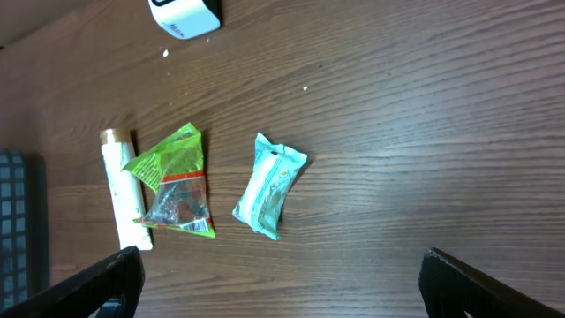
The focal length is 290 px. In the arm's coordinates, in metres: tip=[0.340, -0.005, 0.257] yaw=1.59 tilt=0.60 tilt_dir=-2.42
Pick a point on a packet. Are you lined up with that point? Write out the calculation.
Packet: at (279, 162)
Going straight down, the gripper lands at: (373, 192)
Error right in the image ≈ -0.107 m
Error up in the image ≈ 0.034 m
Image right, in the arm's axes = (cos(yaw), sin(yaw)) = (cos(1.59), sin(1.59)) = (-0.019, 1.000)
Image up, in the arm's axes = (-sin(yaw), cos(yaw)) = (-1.000, -0.019)
Move = error right × image right + error up × image up = -0.107 × (-0.019, 1.000) + 0.034 × (-1.000, -0.019) = (-0.032, -0.108) m
New position = tip + move = (0.340, -0.005) + (-0.032, -0.108) = (0.308, -0.113) m
Distance to move = √((-0.032)² + (-0.108)²) = 0.113 m
Lined up (within 0.02 m)? 0.113 ≥ 0.02, so no
